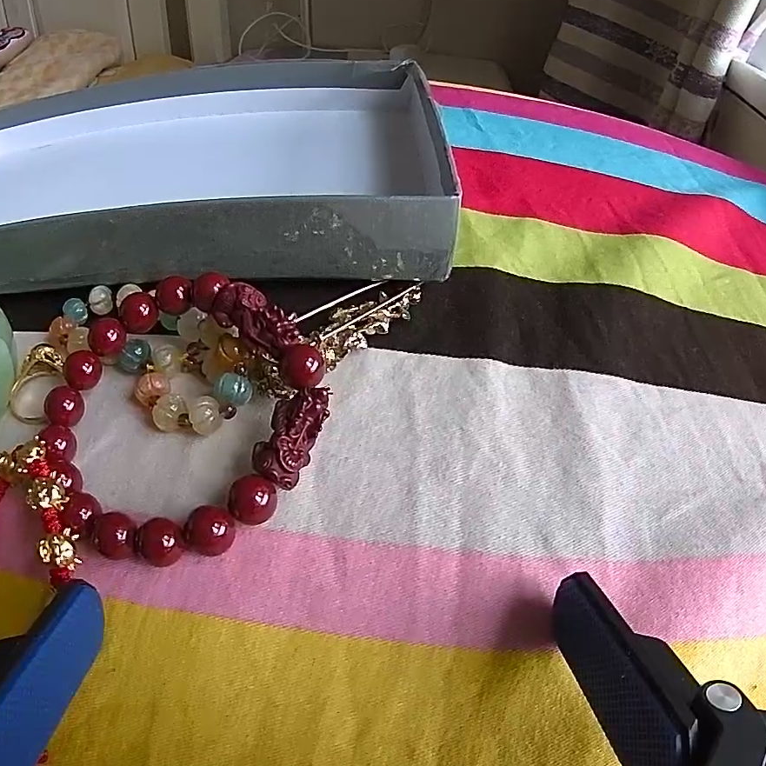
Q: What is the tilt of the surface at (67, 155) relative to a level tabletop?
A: 1 degree
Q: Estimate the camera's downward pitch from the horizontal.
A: 50 degrees
